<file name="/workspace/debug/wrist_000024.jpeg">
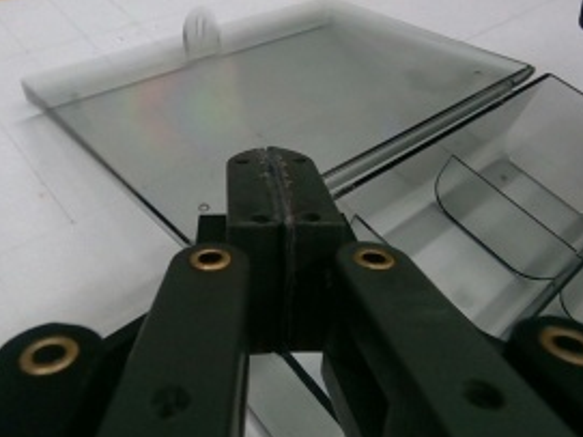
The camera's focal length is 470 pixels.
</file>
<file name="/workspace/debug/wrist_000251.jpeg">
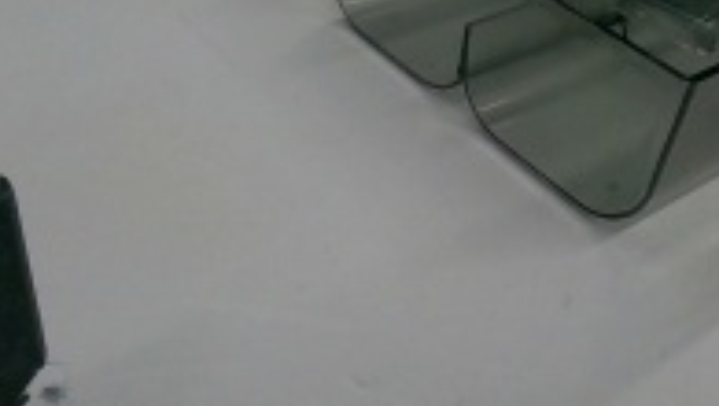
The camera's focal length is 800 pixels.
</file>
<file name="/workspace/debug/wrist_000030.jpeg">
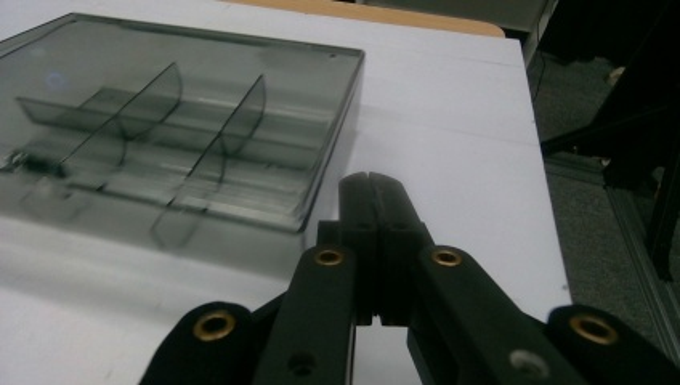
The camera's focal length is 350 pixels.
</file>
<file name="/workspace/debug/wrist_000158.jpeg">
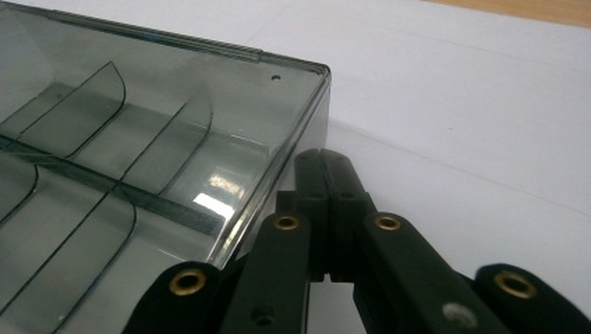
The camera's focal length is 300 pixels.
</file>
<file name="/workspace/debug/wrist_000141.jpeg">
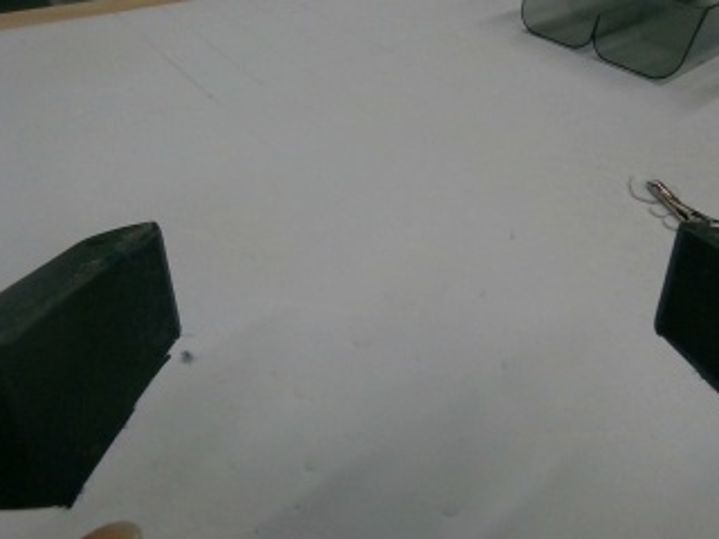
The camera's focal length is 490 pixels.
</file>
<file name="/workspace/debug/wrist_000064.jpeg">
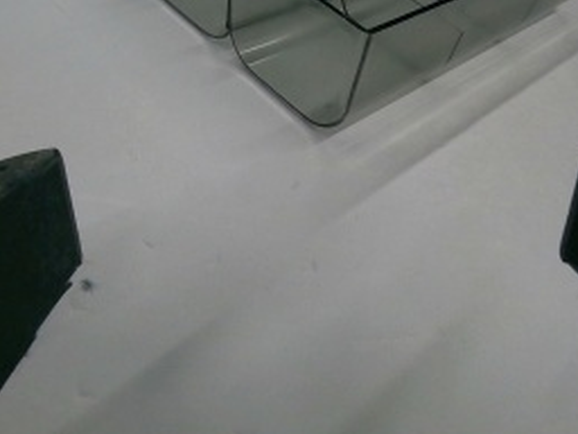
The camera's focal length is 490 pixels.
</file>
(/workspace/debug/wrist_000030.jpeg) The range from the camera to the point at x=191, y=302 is 5.6 in.
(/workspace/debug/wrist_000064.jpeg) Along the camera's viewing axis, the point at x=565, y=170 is 7.2 in out.
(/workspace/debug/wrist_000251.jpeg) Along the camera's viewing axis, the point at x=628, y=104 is 6.4 in out.
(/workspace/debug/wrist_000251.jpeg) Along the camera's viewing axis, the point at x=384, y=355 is 6.1 in out.
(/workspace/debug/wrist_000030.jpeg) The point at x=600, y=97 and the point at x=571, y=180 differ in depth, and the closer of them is the point at x=571, y=180.
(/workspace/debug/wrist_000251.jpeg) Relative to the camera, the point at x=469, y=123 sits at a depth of 8.3 in.
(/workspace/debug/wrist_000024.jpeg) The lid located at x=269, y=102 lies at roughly 9.0 in from the camera.
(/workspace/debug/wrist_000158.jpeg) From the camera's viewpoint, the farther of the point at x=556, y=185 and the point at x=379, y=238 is the point at x=556, y=185.
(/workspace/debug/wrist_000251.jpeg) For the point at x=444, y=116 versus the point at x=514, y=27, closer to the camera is the point at x=514, y=27.
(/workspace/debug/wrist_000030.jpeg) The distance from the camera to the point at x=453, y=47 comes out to 12.2 in.
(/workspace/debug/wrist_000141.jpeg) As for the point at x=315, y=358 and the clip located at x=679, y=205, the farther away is the clip located at x=679, y=205.
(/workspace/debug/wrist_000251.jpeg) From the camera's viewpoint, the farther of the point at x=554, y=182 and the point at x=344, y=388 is the point at x=554, y=182.
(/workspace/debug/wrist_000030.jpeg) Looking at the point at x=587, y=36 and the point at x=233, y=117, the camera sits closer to the point at x=233, y=117.
